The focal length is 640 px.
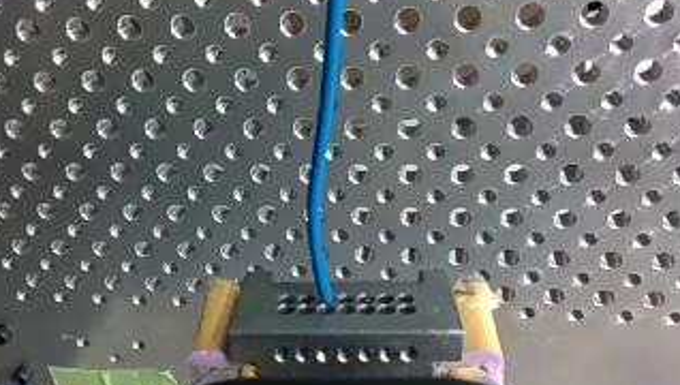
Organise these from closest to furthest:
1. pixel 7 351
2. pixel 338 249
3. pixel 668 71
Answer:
pixel 668 71
pixel 338 249
pixel 7 351

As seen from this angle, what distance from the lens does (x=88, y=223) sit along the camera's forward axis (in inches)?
11.23

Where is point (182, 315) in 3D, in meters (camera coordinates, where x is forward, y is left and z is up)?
(0.309, 0.076, -0.059)

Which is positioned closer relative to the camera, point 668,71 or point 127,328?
point 668,71

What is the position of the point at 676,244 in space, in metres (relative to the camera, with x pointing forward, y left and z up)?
(0.254, -0.132, -0.021)

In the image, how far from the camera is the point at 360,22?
22.6 centimetres

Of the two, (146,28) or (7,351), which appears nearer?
(146,28)

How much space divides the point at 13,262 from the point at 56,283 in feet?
0.073

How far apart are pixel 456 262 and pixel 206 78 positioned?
12.7cm

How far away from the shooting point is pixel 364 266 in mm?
280

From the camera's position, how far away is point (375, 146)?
24.8 centimetres

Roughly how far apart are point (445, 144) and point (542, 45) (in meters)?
0.049

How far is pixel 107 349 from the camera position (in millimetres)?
329

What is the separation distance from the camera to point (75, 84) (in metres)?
0.250

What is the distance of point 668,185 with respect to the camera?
0.241 m

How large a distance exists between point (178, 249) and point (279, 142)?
0.075 meters

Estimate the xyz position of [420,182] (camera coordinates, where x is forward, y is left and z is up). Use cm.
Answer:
(25.4, -3.2, 0.4)

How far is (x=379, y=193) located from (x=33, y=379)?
22.6 cm

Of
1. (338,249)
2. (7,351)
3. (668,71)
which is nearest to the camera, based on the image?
(668,71)

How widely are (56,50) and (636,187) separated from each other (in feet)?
0.733

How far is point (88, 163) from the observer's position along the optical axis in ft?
0.882

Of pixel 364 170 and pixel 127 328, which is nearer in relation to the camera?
pixel 364 170

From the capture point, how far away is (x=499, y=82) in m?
0.228
